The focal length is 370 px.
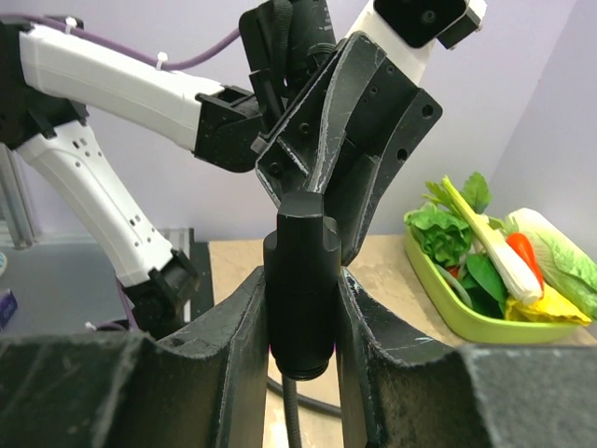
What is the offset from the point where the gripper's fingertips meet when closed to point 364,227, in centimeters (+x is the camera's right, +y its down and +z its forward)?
(3.0, -1.9, 3.3)

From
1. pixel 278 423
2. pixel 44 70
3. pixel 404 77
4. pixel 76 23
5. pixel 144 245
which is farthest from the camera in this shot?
pixel 278 423

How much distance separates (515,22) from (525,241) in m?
0.43

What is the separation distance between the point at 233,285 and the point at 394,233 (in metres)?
0.85

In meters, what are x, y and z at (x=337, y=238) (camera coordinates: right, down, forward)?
(0.010, 0.003, 0.120)

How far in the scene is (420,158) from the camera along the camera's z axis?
84.3 centimetres

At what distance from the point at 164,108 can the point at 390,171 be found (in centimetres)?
22.4

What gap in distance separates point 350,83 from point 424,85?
0.63 metres

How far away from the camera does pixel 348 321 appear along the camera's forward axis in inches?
3.79

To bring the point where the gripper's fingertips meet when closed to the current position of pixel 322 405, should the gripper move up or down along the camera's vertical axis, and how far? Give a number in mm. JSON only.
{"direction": "down", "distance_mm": 223}

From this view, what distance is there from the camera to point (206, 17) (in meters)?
0.58

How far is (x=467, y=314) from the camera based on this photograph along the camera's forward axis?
0.59 m

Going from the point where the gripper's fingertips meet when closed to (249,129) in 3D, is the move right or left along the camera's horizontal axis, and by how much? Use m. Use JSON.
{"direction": "left", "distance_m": 0.046}

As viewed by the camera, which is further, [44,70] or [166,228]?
[166,228]

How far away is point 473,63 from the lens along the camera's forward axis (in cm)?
74.5

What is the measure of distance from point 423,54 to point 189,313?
21.4 centimetres

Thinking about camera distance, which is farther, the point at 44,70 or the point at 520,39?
the point at 520,39

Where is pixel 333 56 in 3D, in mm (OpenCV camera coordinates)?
(16, -103, 218)

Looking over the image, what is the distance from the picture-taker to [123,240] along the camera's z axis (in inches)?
16.93

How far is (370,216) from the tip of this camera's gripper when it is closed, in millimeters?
57

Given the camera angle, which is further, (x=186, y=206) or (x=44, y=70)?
(x=186, y=206)

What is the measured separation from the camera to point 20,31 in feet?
1.03

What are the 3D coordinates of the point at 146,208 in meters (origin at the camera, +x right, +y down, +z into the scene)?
(-0.324, -0.043, 0.745)

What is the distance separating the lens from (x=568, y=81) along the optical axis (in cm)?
74.6

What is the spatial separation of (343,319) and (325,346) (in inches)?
1.01

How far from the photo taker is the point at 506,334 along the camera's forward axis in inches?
23.74

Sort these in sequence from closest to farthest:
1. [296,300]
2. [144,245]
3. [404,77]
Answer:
[296,300]
[404,77]
[144,245]
